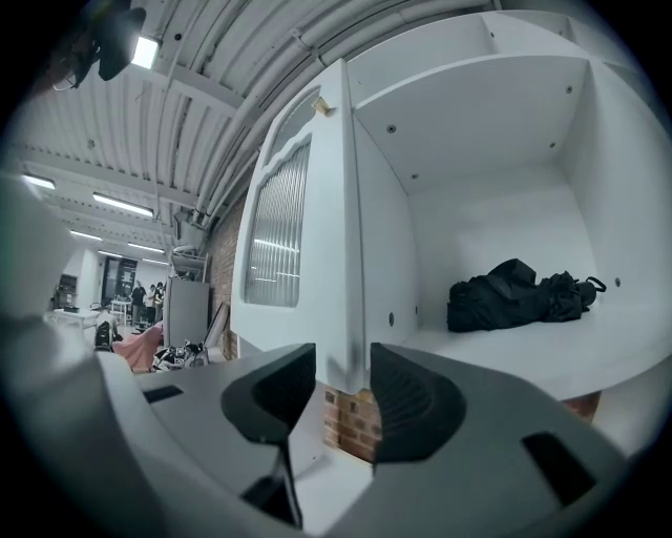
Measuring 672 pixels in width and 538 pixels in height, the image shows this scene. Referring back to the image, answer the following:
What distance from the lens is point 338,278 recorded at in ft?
0.376

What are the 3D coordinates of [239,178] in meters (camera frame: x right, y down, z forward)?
(-1.017, -0.912, 1.381)

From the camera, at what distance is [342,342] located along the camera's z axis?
10.3cm

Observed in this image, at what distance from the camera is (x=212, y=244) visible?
2.423m

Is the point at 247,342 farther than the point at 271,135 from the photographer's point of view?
No

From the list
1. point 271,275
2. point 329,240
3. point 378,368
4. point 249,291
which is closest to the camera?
point 378,368

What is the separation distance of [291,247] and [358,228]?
0.094m

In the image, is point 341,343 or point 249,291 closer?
point 341,343

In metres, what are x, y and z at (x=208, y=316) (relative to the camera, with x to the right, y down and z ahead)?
(-1.755, 0.699, 1.755)

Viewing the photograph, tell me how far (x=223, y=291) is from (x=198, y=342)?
90.4 cm

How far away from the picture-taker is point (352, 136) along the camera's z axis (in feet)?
0.506

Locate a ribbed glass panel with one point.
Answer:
[278, 233]

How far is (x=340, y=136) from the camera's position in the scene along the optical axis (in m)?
0.145

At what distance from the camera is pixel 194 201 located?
2.064m

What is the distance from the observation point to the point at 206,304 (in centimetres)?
173.2

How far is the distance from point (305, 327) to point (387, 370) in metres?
0.075

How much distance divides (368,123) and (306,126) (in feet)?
0.335

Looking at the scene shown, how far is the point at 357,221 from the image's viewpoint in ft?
0.422
